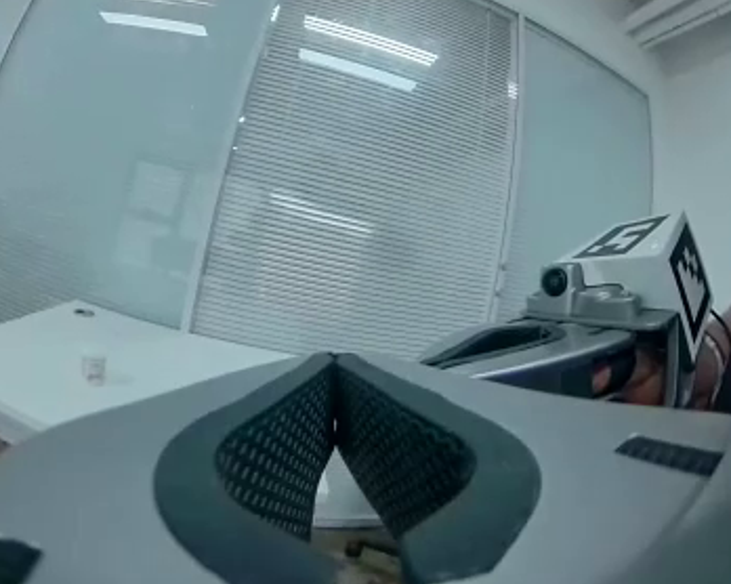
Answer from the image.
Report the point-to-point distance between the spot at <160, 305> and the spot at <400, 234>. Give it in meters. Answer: 0.833 metres
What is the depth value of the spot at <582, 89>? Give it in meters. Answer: 1.214 metres
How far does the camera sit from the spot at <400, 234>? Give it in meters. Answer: 1.084 metres
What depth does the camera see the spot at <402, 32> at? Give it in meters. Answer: 0.947 metres
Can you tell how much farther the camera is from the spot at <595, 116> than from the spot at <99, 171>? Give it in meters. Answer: 0.487 metres
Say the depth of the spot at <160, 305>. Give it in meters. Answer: 0.915 metres
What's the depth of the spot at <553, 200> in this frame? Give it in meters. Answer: 1.236 metres
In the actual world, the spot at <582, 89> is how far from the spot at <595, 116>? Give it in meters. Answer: 0.150 metres
